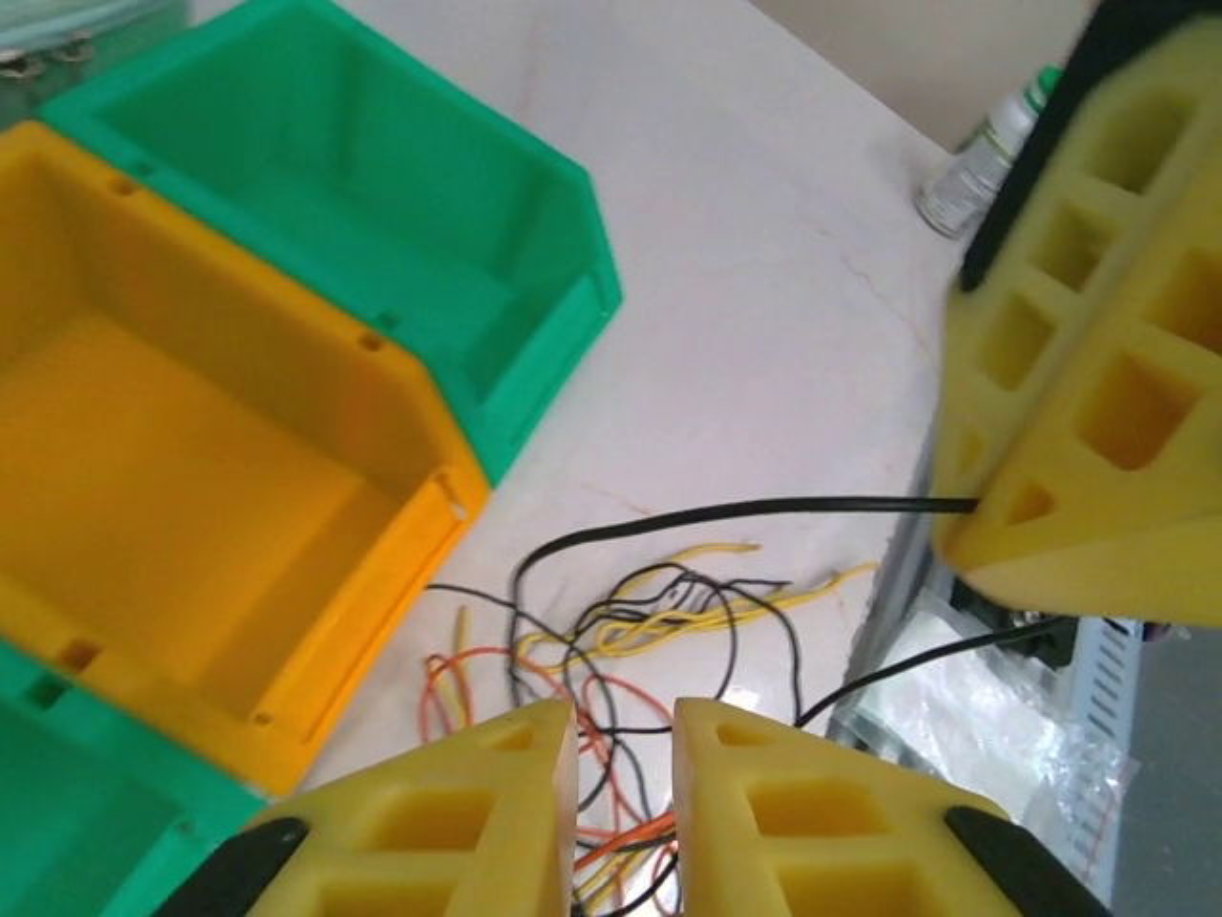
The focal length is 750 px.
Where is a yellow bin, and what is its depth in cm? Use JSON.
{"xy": [239, 478], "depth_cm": 27.5}
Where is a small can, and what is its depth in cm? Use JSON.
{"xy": [957, 195], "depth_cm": 50.2}
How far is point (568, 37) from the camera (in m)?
0.47
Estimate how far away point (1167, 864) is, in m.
0.36
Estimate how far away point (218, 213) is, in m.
0.23
